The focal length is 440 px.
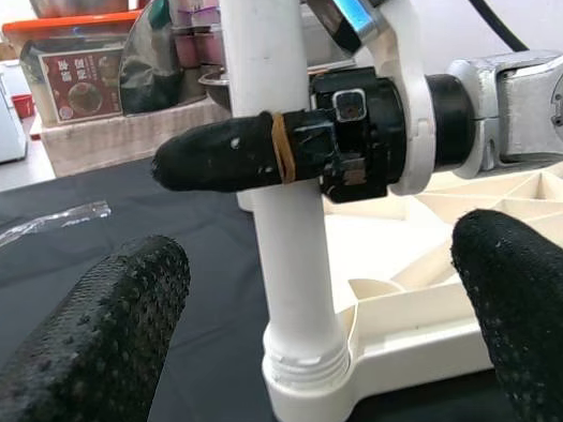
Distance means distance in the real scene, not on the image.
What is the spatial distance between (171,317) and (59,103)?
125.5 centimetres

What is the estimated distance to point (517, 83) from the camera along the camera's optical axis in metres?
0.192

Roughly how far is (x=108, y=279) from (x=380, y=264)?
34.8cm

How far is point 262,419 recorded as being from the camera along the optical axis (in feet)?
0.886

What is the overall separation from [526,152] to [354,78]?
8.7 centimetres

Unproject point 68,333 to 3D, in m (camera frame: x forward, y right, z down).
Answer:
(0.064, -0.031, 0.018)

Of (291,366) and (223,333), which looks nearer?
(291,366)

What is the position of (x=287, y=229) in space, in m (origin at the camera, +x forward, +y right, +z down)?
(0.215, 0.003, 0.009)

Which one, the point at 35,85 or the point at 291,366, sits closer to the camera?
the point at 291,366

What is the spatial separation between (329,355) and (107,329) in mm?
197

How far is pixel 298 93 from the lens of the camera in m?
0.194

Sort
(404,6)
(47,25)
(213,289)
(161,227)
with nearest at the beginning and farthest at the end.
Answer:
(404,6) < (213,289) < (161,227) < (47,25)

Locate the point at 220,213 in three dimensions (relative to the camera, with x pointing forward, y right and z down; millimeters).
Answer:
(551, -76, 3)

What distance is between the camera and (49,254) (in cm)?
49.8

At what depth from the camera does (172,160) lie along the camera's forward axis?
7.06 inches

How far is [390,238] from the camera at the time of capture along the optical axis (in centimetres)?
43.9

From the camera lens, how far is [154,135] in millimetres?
1255

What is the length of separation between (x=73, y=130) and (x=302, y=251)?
3.687 feet

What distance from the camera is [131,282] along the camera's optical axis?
0.077m

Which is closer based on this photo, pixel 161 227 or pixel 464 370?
pixel 464 370

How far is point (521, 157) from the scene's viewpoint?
201mm

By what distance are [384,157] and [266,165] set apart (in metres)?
0.053

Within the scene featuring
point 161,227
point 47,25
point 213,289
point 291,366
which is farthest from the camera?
point 47,25
